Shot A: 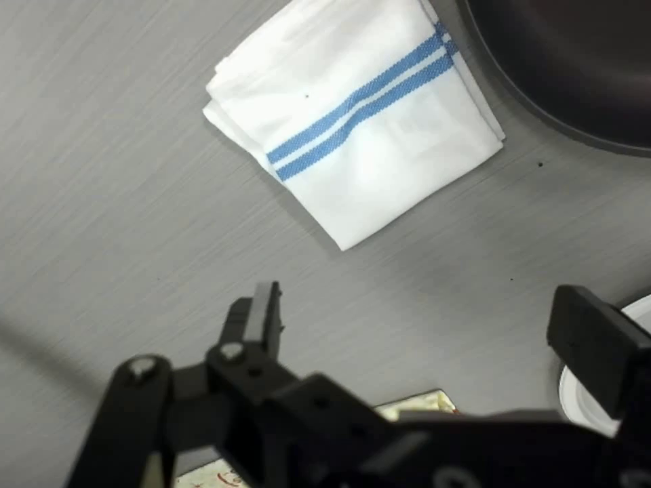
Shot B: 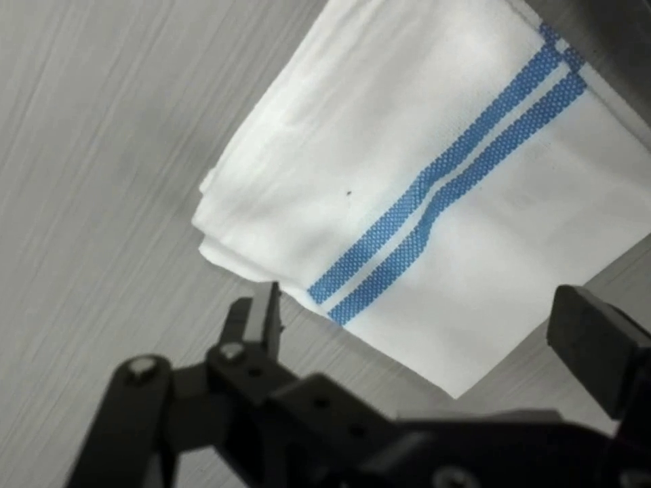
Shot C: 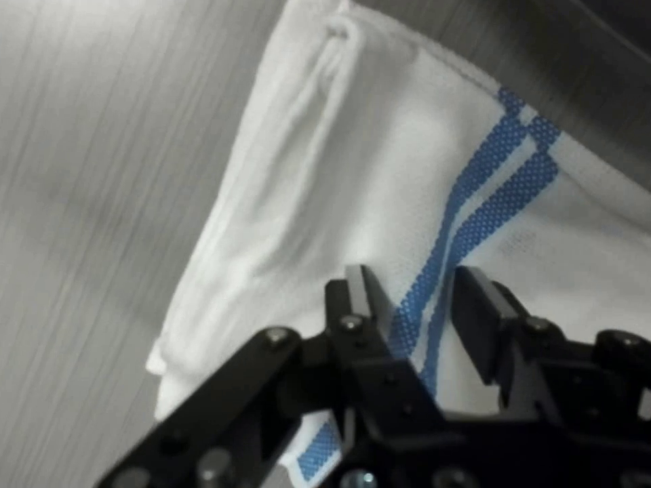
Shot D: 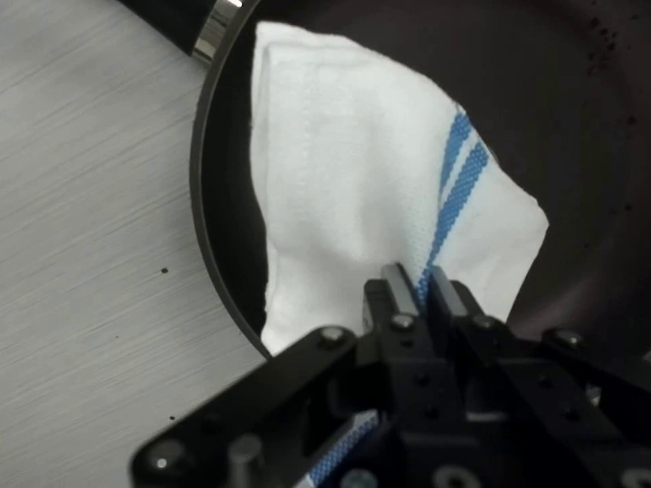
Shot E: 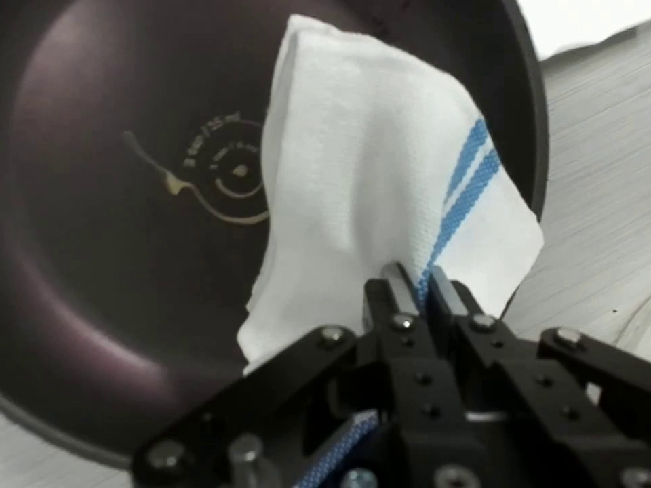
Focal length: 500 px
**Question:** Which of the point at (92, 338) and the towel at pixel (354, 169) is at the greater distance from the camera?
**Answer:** The point at (92, 338) is the more distant one.

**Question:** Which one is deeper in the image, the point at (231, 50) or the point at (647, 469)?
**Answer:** Farther: the point at (231, 50)

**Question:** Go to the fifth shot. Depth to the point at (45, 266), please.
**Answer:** About 25.2 cm.

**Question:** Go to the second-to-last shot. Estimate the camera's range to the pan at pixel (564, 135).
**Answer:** Looks like 30.5 cm.

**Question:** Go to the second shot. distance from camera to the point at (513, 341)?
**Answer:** It's roughly 24.5 cm from the lens.

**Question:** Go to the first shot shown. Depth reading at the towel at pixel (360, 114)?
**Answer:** That's 34.3 cm.

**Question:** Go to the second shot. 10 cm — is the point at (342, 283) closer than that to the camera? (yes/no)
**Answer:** No.

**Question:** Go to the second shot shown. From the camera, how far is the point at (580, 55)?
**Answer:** I'd say 19.5 cm.

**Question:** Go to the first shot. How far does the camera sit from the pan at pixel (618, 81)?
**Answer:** About 32.8 cm from the camera.

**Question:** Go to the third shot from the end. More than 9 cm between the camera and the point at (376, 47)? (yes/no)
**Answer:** Yes.

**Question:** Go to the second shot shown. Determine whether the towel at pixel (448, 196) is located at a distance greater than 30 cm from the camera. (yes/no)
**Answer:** No.

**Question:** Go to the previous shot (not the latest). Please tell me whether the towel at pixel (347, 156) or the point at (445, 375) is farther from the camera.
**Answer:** The towel at pixel (347, 156).

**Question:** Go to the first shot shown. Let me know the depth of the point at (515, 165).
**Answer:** Roughly 37.1 cm from the viewpoint.

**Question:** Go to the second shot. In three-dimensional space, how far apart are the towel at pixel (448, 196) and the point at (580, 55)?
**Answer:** Just about 7.3 cm.

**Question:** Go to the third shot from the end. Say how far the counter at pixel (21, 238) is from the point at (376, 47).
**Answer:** Around 13.1 cm, point to point.

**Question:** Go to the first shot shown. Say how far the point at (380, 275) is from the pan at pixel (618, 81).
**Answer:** Roughly 22.2 cm in a straight line.

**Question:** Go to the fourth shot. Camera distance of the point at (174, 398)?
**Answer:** Estimated at 37.0 cm.

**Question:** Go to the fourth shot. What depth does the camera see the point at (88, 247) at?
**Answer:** Close to 32.7 cm.

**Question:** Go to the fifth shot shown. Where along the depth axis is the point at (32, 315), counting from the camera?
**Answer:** I'd estimate 25.2 cm.

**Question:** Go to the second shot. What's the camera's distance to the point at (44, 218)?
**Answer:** 23.0 cm, roughly.

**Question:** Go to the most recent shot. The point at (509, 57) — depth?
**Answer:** Roughly 25.1 cm.

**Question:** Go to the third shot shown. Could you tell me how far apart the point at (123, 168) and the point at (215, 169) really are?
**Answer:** Looks like 2.9 cm.

